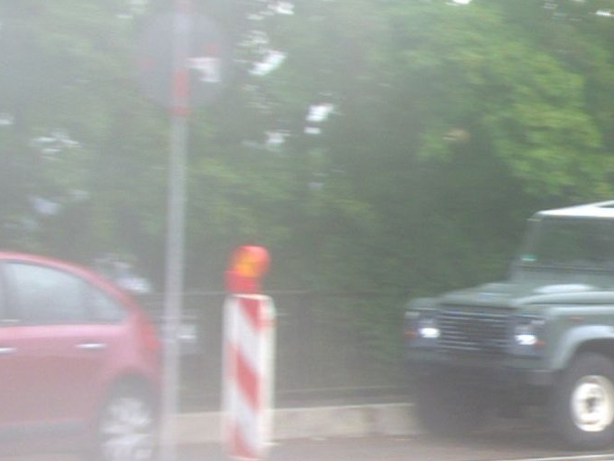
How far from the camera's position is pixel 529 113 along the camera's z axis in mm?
27139

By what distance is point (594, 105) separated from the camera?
27287 millimetres

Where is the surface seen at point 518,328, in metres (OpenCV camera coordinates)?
(1.67, 0.77, 24.67)

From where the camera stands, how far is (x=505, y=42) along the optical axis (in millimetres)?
27036

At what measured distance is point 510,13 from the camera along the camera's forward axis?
28302 millimetres

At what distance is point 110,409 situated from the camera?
65.3ft

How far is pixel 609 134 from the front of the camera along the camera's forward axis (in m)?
27.2

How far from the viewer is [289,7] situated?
2981cm

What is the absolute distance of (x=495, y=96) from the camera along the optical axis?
27.1m

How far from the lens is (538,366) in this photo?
2447cm

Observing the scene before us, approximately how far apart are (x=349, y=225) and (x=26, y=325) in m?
9.97

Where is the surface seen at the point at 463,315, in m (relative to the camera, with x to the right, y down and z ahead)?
(1.26, 0.67, 25.11)

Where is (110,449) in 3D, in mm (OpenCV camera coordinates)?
(-1251, 1383, 19942)

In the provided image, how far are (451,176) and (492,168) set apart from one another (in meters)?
0.93
